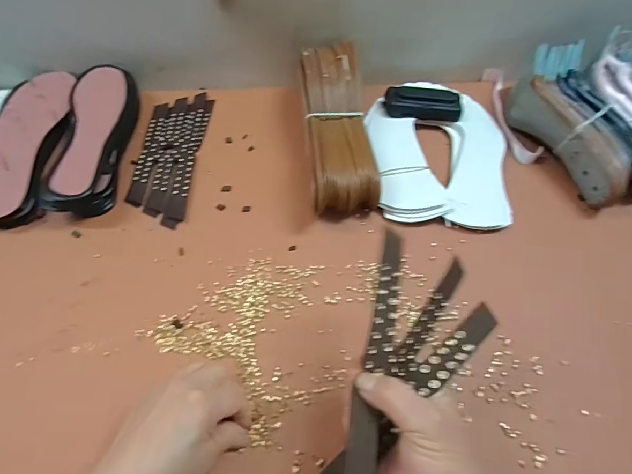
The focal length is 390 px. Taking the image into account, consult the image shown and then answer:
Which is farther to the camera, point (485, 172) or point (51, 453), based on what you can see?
point (485, 172)

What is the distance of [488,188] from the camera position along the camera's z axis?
481 millimetres

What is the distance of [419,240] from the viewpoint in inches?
17.86

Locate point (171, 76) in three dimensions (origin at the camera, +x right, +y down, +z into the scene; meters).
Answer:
(-0.224, -0.249, 0.568)

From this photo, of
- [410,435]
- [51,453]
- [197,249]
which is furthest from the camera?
[197,249]

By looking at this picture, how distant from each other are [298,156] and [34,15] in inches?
32.10

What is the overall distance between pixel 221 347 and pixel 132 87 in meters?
0.365

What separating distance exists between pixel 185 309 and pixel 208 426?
5.17 inches

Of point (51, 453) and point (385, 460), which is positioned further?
point (51, 453)

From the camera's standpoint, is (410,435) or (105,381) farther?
(105,381)

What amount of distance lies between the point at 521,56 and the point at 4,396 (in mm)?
777

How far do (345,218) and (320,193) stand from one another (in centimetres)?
6.9

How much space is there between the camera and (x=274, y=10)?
18.82 inches

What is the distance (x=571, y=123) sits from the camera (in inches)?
18.87

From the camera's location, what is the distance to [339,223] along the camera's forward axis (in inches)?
18.02

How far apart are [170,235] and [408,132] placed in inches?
13.26

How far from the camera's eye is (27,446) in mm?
324

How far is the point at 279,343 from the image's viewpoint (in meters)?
0.378

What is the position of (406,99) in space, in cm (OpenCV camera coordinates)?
(12.4, -19.2, 52.7)

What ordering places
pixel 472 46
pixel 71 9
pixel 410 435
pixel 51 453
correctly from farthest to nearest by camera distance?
pixel 71 9 → pixel 472 46 → pixel 51 453 → pixel 410 435

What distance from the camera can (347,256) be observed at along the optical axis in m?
0.435

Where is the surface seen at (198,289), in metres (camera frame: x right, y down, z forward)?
(-0.122, 0.053, 0.398)

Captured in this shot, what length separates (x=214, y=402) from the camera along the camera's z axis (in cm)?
29.0
